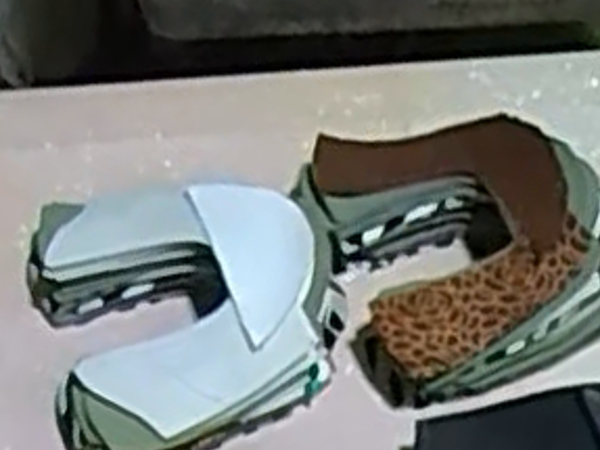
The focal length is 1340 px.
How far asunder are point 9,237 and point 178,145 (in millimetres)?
124

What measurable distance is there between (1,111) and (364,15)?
0.293 meters

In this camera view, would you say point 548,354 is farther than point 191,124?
No

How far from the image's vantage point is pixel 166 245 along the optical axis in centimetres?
70.4

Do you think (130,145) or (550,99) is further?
(550,99)

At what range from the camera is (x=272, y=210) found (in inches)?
27.76

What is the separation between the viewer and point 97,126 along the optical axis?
814 millimetres

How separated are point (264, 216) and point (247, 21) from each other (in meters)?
0.274

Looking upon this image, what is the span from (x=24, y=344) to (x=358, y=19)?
0.379 metres

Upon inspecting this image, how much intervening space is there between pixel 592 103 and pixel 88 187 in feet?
1.147

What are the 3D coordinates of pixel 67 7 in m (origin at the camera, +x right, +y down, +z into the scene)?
(-0.372, -0.349, 2.149)

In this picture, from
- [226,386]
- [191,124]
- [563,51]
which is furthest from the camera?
[563,51]

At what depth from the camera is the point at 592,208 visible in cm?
74.6

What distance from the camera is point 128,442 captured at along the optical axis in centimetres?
64.4

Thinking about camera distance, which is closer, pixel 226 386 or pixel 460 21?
pixel 226 386

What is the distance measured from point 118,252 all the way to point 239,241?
6.5 cm

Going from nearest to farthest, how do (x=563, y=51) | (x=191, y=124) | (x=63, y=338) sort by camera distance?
(x=63, y=338)
(x=191, y=124)
(x=563, y=51)

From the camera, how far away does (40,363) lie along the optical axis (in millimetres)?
727

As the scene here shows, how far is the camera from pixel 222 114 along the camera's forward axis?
0.853m

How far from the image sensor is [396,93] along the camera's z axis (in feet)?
2.843

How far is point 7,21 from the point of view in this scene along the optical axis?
72.76 inches

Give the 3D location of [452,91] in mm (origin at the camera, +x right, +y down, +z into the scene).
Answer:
(98, -86, 884)

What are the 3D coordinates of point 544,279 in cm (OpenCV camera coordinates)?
(12.8, 2.9, 72.0)
